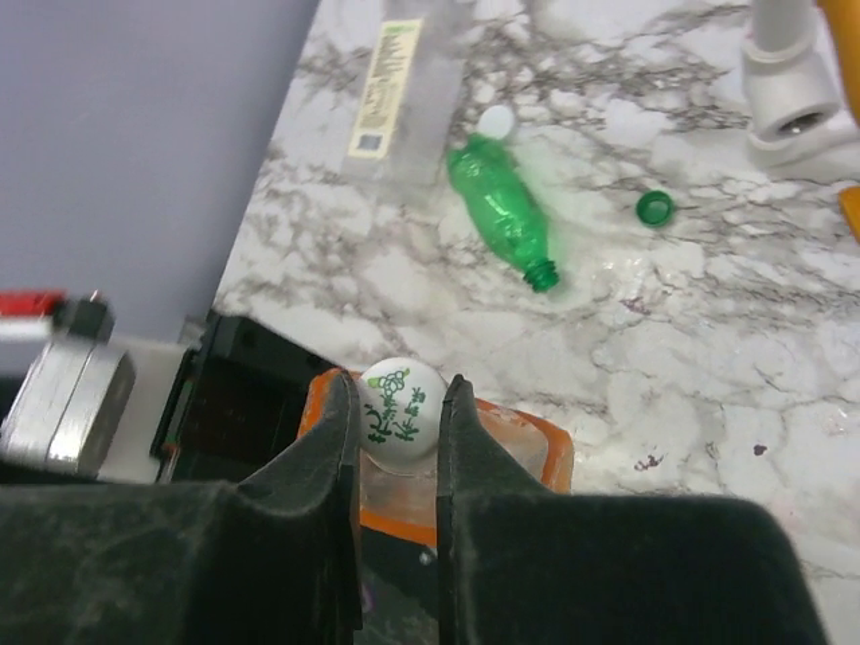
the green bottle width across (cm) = 5.6
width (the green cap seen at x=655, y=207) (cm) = 3.0
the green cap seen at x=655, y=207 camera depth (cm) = 45.1
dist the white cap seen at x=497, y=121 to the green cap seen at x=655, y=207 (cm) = 18.1
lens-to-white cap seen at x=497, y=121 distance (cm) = 52.8
